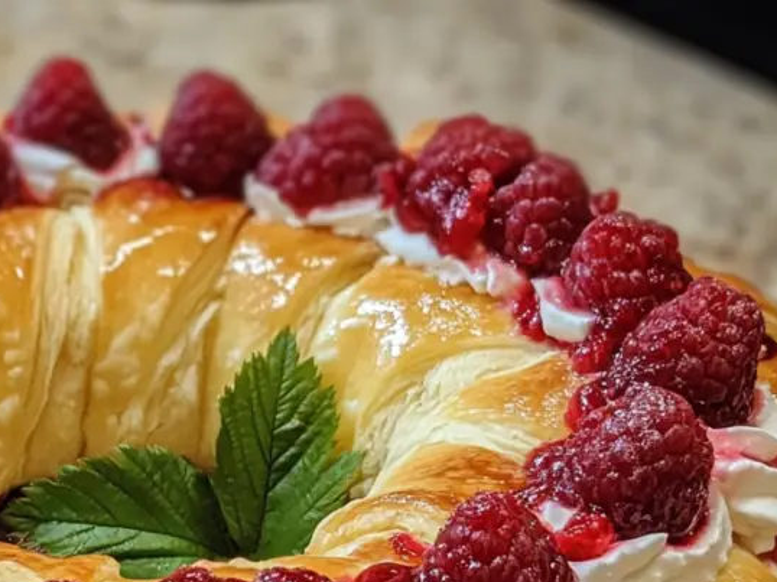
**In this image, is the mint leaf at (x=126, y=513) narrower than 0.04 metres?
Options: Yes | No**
Yes

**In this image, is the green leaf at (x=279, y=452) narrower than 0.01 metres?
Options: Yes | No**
No

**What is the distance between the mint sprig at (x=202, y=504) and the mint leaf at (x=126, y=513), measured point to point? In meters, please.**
0.013 metres.

